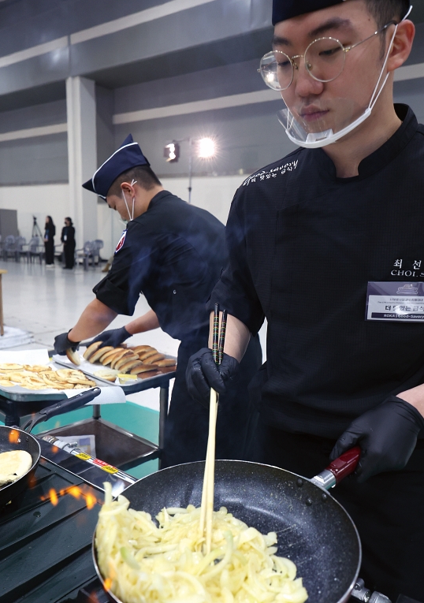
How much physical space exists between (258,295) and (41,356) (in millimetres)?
1459

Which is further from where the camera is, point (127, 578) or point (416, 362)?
point (416, 362)

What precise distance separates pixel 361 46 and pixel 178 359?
1.53 meters

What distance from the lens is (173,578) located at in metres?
0.65

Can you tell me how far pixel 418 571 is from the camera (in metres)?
1.07

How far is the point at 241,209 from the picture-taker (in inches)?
50.0

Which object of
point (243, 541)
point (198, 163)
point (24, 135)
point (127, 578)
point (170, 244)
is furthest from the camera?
point (24, 135)

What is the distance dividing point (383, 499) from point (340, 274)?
1.78 feet

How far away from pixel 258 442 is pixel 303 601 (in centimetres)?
66

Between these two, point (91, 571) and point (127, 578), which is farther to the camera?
point (91, 571)

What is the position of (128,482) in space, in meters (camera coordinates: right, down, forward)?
(-0.19, 0.42, 1.05)

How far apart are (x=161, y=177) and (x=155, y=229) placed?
10648mm

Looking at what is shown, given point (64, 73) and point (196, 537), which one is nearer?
point (196, 537)

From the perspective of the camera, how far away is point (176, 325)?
7.14 ft

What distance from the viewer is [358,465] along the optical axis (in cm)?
85

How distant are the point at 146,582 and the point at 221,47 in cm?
1032

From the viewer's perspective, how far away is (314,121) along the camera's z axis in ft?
3.23

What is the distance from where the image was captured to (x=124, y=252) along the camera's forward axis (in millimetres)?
2114

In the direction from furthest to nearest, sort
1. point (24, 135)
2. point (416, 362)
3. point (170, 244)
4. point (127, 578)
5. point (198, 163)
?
point (24, 135)
point (198, 163)
point (170, 244)
point (416, 362)
point (127, 578)

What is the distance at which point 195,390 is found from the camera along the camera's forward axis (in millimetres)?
1121

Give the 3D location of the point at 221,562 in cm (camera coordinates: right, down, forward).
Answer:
(1, 39, 69)

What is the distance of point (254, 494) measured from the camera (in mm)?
904

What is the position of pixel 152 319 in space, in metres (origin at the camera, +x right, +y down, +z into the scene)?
(-0.33, 0.10, 2.56)
